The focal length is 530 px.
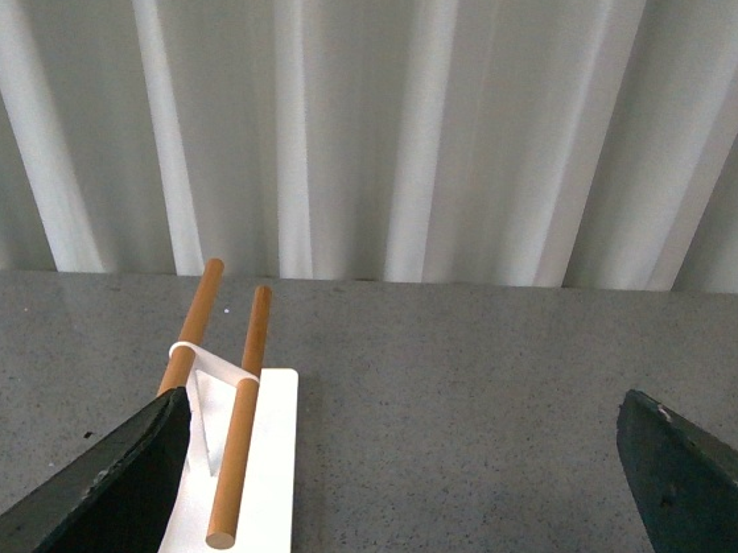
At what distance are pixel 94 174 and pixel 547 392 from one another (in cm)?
57.1

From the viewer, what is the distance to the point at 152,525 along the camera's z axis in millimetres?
83

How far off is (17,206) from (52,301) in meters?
0.148

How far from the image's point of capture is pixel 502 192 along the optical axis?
2.199 ft

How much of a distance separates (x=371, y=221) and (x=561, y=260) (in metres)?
0.259

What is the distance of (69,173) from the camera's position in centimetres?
60.7

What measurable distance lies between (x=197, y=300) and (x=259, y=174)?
1.027 ft

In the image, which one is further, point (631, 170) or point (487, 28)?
point (631, 170)

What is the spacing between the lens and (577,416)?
503 millimetres

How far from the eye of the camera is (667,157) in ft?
2.076

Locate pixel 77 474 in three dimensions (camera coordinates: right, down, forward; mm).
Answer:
(-41, 28, 71)

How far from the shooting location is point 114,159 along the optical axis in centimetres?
63.1

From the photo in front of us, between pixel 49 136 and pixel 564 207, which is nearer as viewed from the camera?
pixel 49 136

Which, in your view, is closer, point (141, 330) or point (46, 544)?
point (46, 544)

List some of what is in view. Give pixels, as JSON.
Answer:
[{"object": "white stand", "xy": [244, 529]}]

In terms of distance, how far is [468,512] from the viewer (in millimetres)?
398

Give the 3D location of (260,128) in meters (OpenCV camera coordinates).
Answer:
(-0.127, -0.173, 0.620)

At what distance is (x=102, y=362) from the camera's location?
0.525 metres
